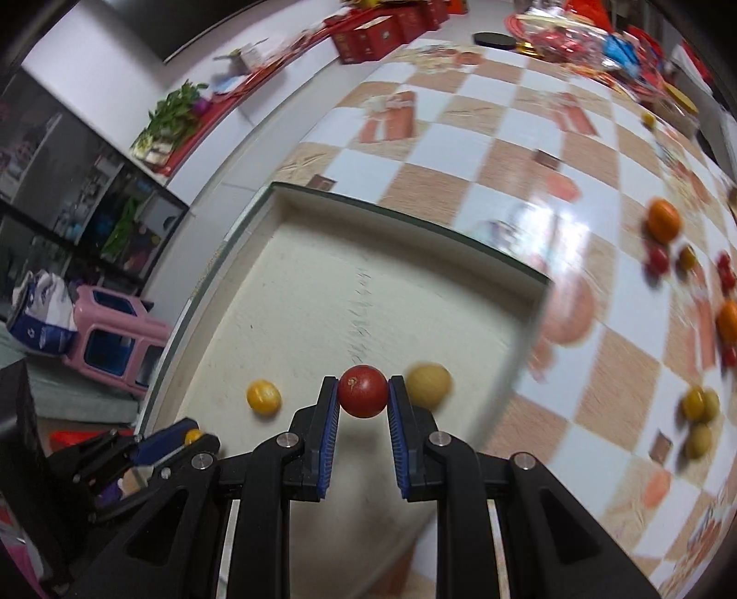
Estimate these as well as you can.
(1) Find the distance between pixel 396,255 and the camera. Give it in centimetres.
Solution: 18.6 cm
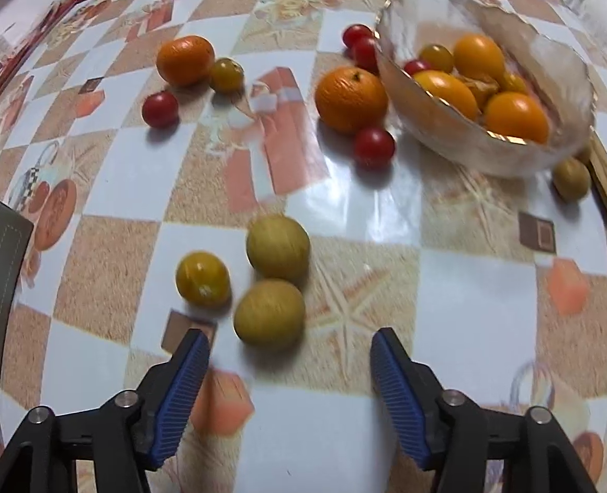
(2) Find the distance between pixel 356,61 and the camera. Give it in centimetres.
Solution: 17.7 cm
